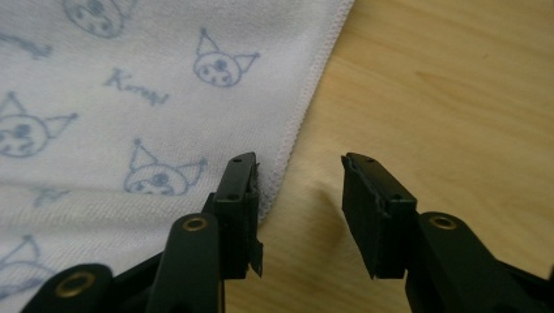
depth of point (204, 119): 11cm
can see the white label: false
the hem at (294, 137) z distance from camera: 12cm
